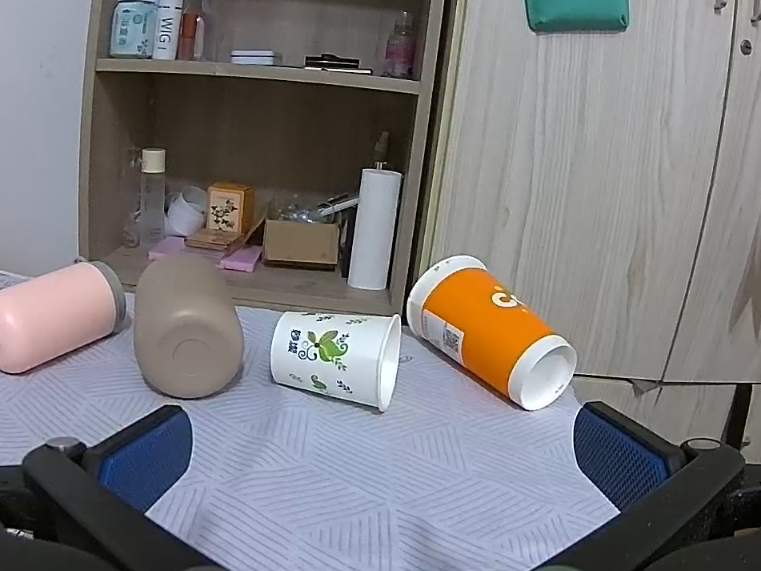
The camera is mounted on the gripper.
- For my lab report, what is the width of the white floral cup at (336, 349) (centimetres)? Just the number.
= 5.7
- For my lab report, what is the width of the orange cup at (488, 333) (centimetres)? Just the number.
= 7.0
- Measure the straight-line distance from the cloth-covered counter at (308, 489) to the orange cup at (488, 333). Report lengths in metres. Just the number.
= 0.195
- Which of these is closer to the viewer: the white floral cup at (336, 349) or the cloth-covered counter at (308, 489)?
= cloth-covered counter
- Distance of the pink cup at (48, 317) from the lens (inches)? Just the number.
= 14.7
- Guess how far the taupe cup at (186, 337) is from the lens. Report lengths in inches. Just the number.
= 14.3
